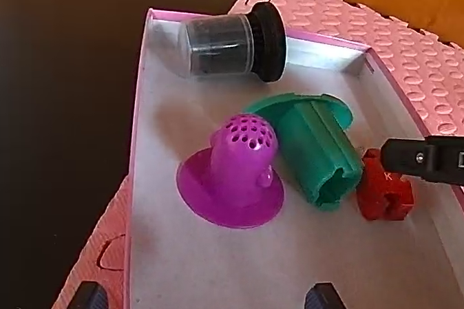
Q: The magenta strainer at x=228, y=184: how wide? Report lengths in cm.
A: Probably around 5.2 centimeters.
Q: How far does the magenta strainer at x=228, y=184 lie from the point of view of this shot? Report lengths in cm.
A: 20.4 centimeters from the camera.
